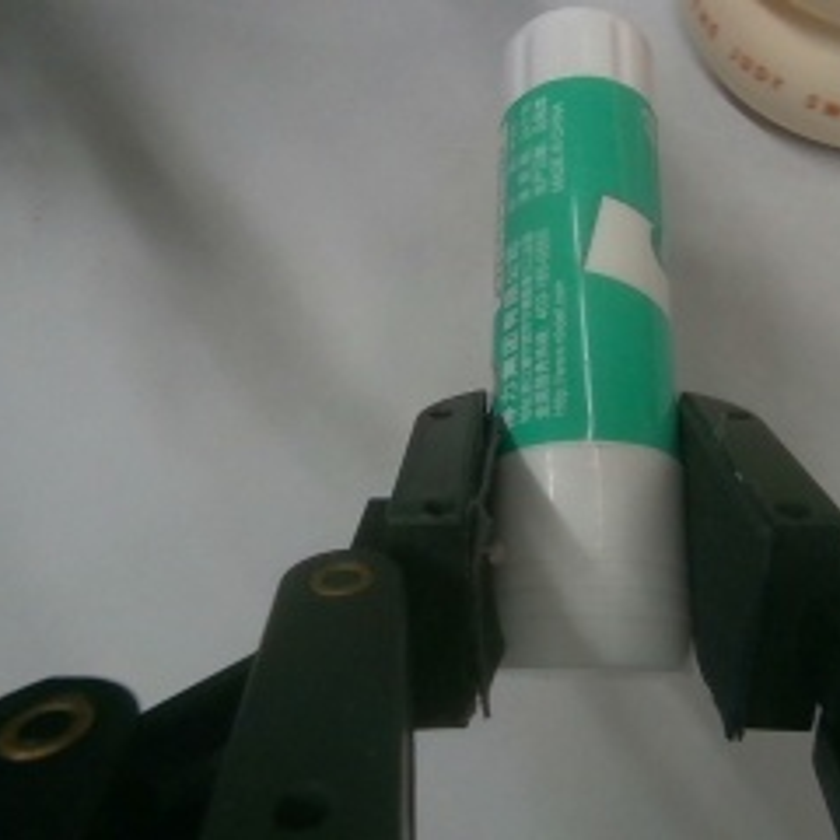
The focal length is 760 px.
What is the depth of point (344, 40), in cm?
20.8
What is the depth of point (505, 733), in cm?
15.0
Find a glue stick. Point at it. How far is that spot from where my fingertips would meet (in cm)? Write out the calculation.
Where the fingertips would meet: at (567, 464), depth: about 11.2 cm
Glue stick: at (593, 586), depth: about 7.3 cm
Forward = object depth - fingertip depth = 7.3 - 11.2 = -3.9 cm
Right of the fingertips: about -0.1 cm
Down from the fingertips: about 0.9 cm
Distance = sqrt(forward^2 + right^2 + down^2) = sqrt((-3.9)^2 + (-0.1)^2 + 0.9^2) = 4.0 cm
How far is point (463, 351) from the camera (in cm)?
17.6
